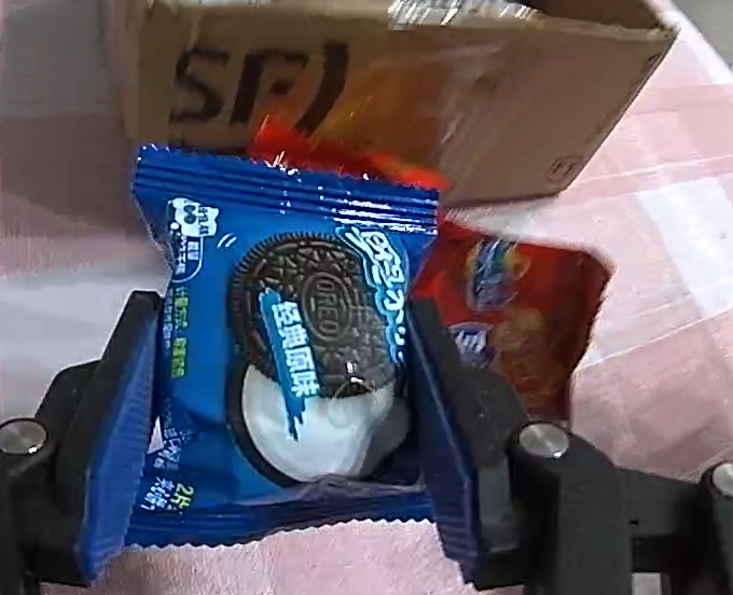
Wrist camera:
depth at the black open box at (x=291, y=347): no black open box in this image
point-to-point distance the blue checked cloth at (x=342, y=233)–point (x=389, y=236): can't see any blue checked cloth
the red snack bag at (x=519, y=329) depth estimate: 22.3 centimeters
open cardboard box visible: 1
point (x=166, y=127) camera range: 18.4 centimeters
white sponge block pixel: white sponge block not visible
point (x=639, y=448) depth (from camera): 25.2 centimeters
